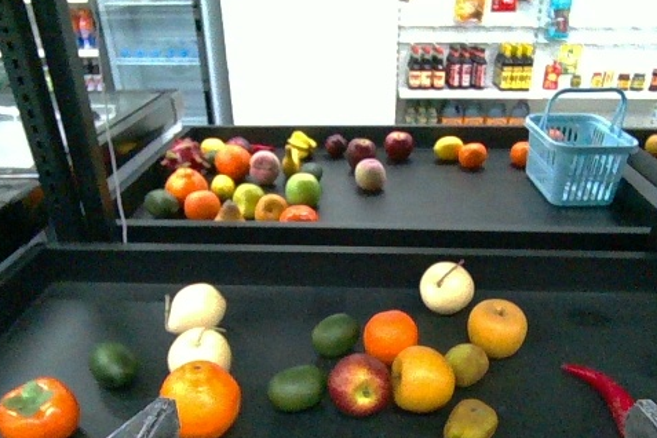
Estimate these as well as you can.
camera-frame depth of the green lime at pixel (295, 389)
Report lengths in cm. I'd say 70.6 centimeters.
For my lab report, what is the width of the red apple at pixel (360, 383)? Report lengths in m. Something like 0.080 meters.
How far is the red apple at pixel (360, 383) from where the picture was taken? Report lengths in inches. It's 27.4 inches away.
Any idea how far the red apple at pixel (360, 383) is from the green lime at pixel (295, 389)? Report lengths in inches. I get 3.3 inches.
